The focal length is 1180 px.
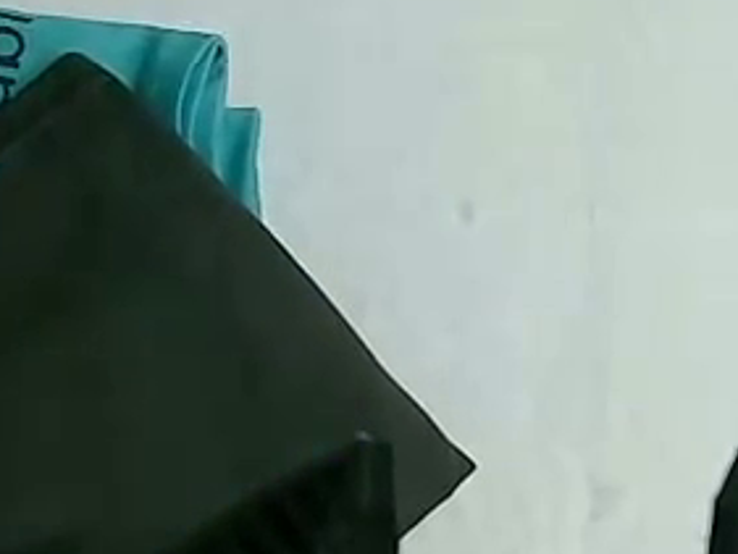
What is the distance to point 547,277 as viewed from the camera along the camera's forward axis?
0.37 metres

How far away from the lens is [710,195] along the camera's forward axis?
38.8cm

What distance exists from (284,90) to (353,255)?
2.40 inches

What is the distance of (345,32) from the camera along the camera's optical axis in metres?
0.40

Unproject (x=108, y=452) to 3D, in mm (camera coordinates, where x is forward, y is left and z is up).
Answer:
(263, 56, -38)

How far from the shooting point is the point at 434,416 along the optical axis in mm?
354

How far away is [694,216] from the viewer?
1.263 ft

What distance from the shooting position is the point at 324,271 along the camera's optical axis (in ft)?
1.21

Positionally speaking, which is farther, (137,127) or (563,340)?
(563,340)

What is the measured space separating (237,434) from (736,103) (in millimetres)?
225

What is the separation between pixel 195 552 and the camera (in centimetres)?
11.4

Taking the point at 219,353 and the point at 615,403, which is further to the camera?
the point at 615,403

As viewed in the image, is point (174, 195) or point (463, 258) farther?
point (463, 258)

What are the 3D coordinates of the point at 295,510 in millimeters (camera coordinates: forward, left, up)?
(122, 8, -24)

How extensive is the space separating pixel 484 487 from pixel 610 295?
0.07 m

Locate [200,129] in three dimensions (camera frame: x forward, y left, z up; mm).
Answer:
(255, 35, 31)

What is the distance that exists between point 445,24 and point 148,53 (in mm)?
173

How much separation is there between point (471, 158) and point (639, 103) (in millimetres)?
63

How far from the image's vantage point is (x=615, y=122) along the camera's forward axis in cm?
39.5

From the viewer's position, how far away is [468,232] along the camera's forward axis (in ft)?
1.24

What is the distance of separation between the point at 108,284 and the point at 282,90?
15.0cm
